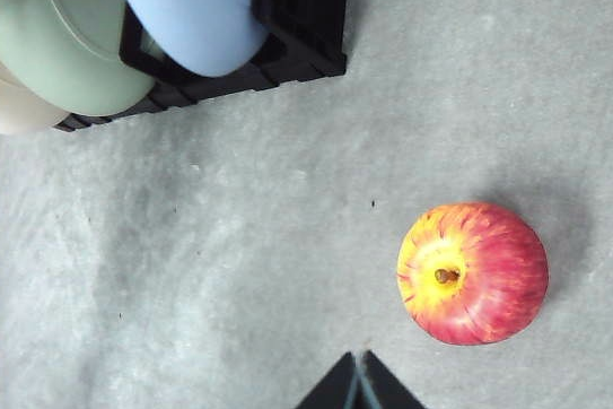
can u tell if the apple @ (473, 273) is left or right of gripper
That's right.
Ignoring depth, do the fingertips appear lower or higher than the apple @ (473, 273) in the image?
In the image, the fingertips appear lower than the apple @ (473, 273).
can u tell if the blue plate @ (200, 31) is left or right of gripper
That's left.
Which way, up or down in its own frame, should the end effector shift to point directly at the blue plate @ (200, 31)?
It's up in the gripper's frame.
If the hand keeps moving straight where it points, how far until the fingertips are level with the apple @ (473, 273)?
It's 10.2 cm.
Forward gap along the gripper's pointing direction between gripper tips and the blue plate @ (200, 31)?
20.2 cm more.
